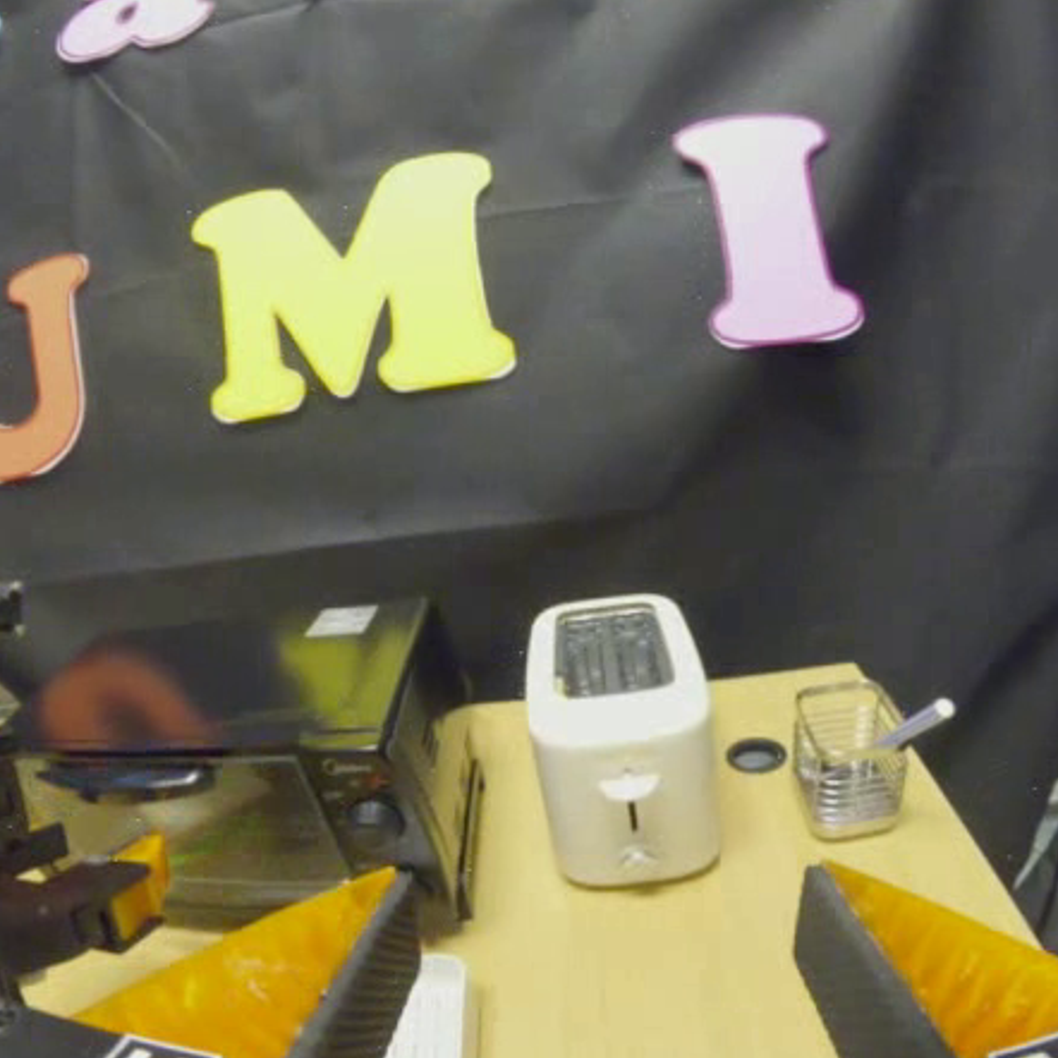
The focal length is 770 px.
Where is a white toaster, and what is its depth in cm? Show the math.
Pixel: (616, 678)
Endpoints: (536, 751), (711, 729)
Size in the image = √((711 − 536)² + (751 − 729)²) = 176 px
Physical size ≈ 11.6 cm
Depth = focal length × physical size ÷ size in the image = 770 × 11.6 ÷ 176 = 50.8 cm
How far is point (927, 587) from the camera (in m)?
0.834
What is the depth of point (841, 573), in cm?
82.8
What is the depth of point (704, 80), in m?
0.659
